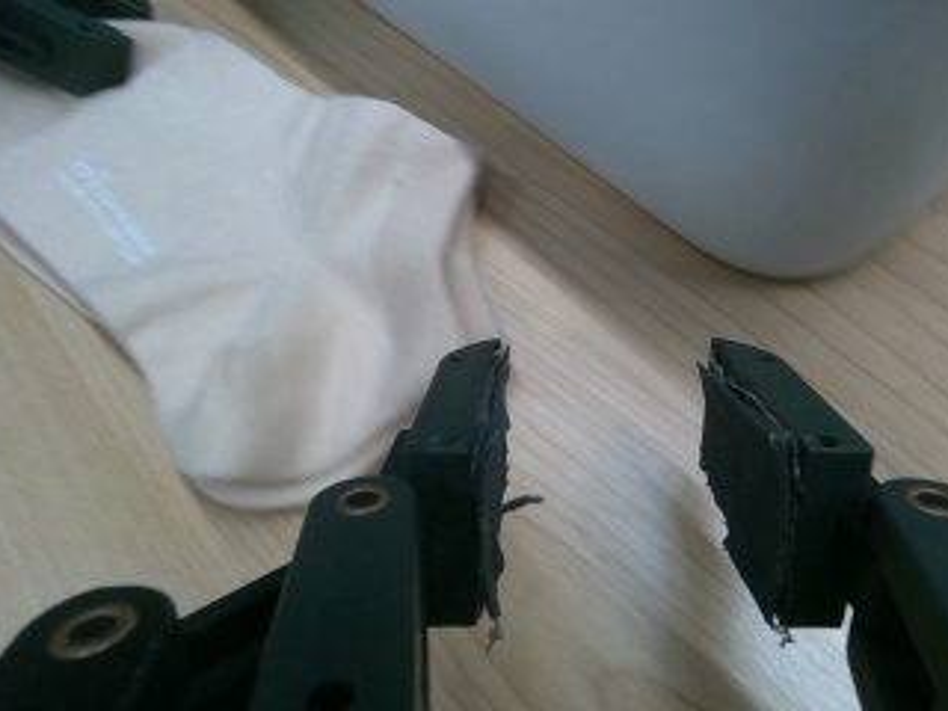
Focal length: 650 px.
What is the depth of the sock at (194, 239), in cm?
15.8
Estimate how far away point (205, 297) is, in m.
0.15
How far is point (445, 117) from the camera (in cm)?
18.8
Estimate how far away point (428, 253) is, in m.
0.14
